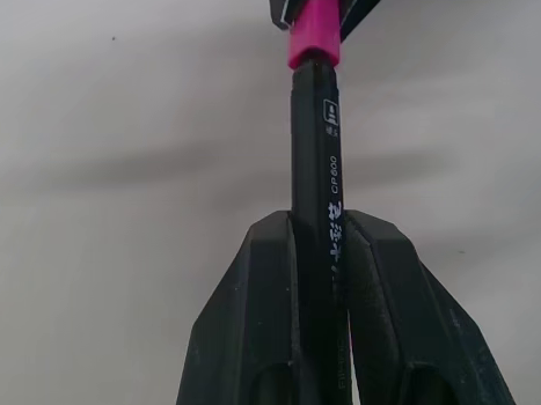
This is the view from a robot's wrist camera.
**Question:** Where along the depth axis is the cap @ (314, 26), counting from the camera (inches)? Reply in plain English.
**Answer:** Looking through the camera, the cap @ (314, 26) is about 4.0 in away.

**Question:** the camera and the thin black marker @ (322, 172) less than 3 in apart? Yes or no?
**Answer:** No

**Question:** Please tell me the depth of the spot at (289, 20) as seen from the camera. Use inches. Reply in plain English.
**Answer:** The z-distance from the camera to the spot at (289, 20) is 4.2 in.

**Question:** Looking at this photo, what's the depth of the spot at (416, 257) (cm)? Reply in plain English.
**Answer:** In camera coordinates, the spot at (416, 257) has a depth of 7.4 cm.

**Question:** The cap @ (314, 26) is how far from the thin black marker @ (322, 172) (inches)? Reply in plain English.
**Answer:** The segment joining the thin black marker @ (322, 172) and the cap @ (314, 26) has a length of 1.4 in.

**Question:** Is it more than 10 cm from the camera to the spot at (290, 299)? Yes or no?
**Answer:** No

